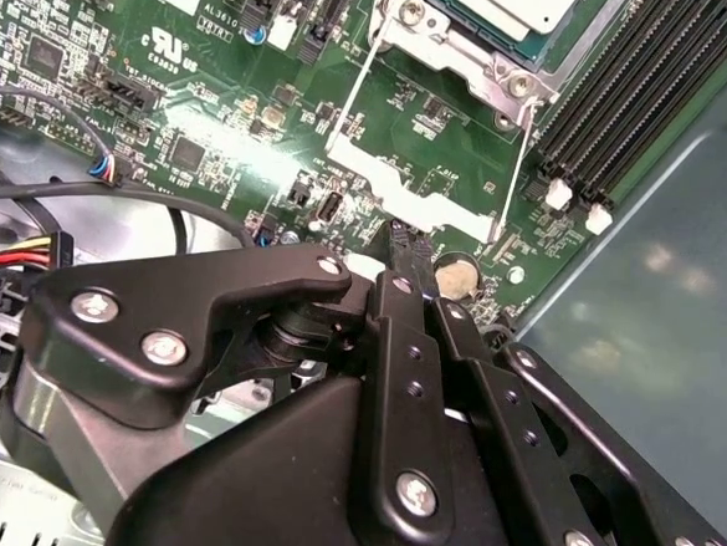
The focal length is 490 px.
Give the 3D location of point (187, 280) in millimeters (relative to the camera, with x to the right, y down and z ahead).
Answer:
(-32, 1, 88)

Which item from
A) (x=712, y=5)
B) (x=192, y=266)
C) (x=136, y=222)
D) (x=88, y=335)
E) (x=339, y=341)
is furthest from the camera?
(x=136, y=222)

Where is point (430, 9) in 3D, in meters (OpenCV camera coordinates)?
(0.022, -0.088, 0.164)

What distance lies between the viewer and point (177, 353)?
0.072m

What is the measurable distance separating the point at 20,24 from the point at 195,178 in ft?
0.255

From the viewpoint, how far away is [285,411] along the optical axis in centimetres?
7.7

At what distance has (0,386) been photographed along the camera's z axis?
0.170 meters

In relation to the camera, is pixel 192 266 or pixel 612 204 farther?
pixel 612 204

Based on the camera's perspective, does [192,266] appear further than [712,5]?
No

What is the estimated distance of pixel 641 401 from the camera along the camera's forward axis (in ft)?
0.519

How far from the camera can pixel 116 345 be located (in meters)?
0.067

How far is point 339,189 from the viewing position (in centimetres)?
20.1

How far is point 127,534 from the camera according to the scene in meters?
0.051

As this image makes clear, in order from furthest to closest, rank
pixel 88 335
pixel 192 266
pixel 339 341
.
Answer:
pixel 339 341, pixel 192 266, pixel 88 335

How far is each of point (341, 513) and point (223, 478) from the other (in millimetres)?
16

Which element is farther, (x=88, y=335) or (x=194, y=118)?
(x=194, y=118)

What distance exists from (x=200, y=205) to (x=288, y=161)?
0.130 feet

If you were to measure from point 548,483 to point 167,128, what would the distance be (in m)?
0.177

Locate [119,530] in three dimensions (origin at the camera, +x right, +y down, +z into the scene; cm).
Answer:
(-2.6, 2.8, 5.2)

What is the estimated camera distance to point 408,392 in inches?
3.28

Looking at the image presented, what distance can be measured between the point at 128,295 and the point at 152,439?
23 mm

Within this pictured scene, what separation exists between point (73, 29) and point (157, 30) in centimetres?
3.0

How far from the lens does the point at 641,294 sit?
17.7 cm
